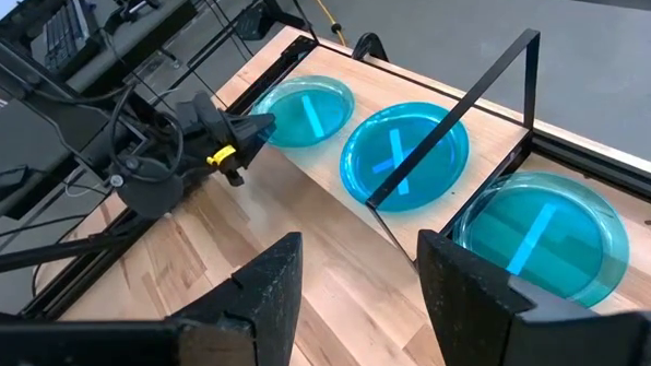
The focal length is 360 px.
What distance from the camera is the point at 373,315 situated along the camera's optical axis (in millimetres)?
406

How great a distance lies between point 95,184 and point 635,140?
166.1 centimetres

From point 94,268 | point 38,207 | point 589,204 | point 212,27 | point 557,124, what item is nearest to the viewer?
point 589,204

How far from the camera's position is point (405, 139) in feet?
1.501

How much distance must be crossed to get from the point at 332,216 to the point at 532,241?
0.246m

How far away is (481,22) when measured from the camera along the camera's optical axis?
182.5 centimetres

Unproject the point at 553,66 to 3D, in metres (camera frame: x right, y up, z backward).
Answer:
(0.975, 0.501, -1.505)

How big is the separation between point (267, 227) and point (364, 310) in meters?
0.201

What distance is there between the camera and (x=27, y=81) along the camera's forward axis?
0.397m

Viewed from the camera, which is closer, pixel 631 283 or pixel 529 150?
pixel 631 283

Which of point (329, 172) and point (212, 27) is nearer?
point (329, 172)

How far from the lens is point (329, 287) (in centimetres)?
44.7

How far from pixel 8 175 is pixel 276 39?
0.701m

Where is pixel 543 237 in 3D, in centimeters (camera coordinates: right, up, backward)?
(23.1, -5.8, -37.2)

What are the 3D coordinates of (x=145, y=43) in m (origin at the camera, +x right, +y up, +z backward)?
(-0.413, 0.321, -0.813)

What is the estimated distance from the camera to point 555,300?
64mm

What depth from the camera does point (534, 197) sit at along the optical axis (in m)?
0.397

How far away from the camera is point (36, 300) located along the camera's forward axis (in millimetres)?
647

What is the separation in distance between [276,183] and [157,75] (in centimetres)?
283.2

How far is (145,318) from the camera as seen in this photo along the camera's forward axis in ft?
1.790

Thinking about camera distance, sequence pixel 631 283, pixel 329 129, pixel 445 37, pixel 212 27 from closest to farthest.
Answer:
pixel 631 283 → pixel 329 129 → pixel 445 37 → pixel 212 27

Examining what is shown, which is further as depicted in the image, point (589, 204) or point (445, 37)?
point (445, 37)

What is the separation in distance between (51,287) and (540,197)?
81.1 centimetres
